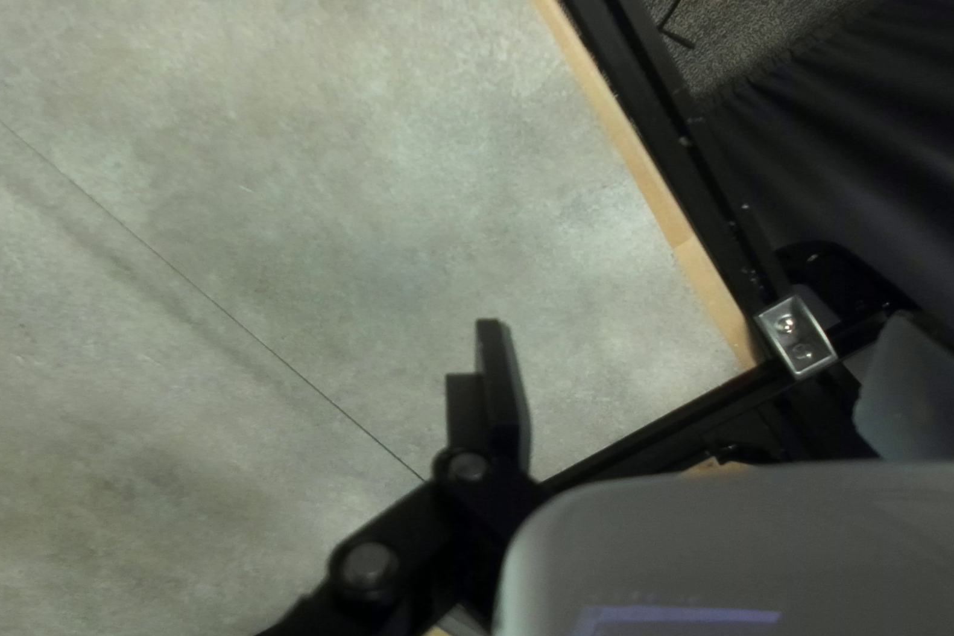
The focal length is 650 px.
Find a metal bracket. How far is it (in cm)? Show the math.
Location: (786, 320)
Edge pixels: (774, 303), (818, 370)
Apparent size = sqrt((818 - 774)^2 + (370 - 303)^2) = 80 px
Real size: about 3.4 cm
Depth = focal length * real size / apparent size = 650 * 3.4 / 80 = 27.6 cm
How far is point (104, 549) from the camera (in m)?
0.352
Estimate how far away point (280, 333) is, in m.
0.277
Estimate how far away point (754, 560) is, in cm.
7.1
